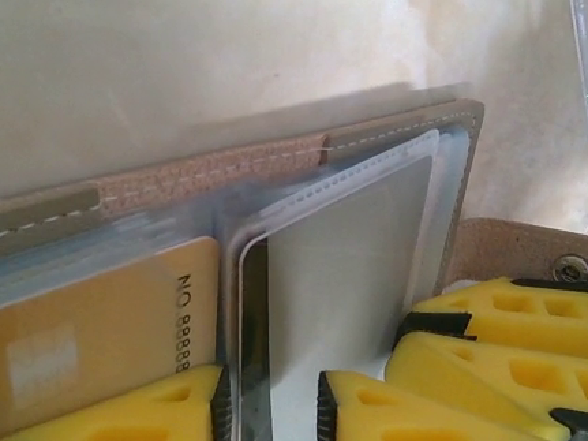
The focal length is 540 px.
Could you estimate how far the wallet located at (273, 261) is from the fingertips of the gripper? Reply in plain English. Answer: Straight-line range from the fingertips to the wallet located at (273, 261): 1 inch.
